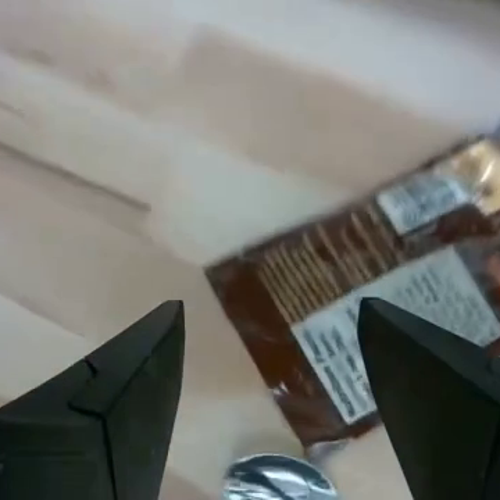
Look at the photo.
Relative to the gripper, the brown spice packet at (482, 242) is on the right.
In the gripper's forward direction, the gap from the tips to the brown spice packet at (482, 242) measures 1.8 inches.
